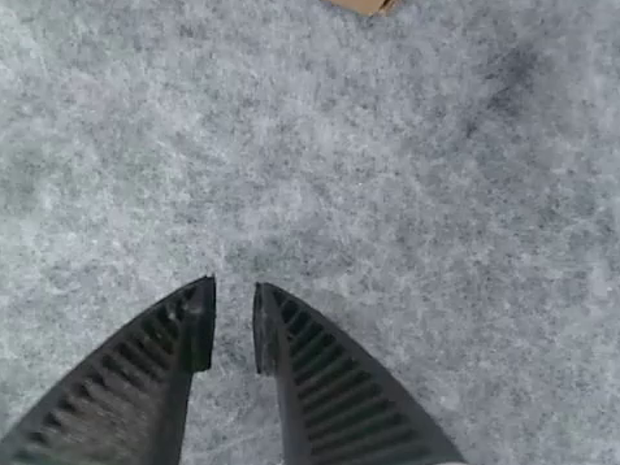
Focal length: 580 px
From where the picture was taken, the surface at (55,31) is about 5.4 inches away.
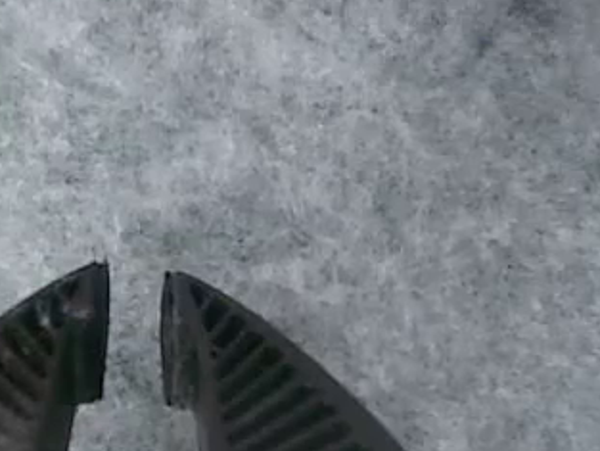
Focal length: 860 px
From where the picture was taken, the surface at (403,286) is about 6.0 inches away.
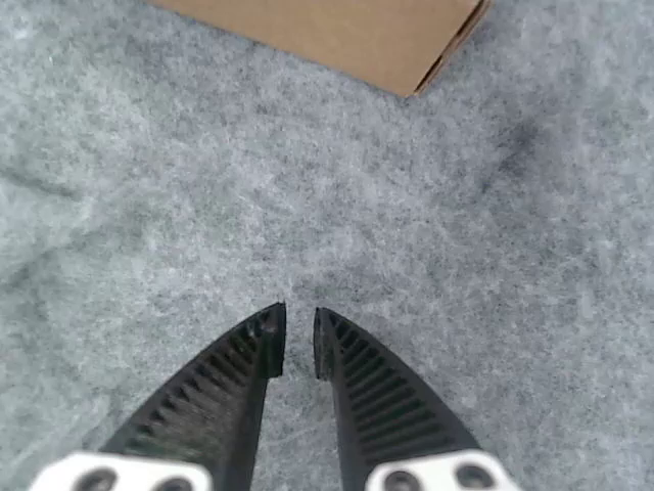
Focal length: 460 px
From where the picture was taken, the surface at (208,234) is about 5.5 inches away.
